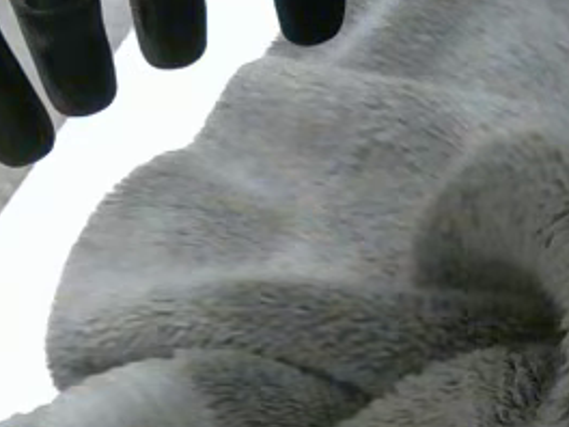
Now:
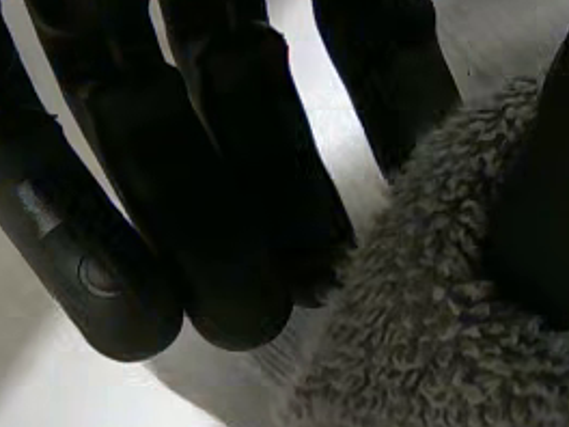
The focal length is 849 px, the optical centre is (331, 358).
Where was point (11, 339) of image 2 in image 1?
out of view
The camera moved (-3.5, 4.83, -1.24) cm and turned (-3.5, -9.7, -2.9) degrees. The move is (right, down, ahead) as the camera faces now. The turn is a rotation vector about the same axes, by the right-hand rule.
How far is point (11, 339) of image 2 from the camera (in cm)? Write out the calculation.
In image 1: out of view, so can't triangulate
Estimated depth ~ 64.7 cm
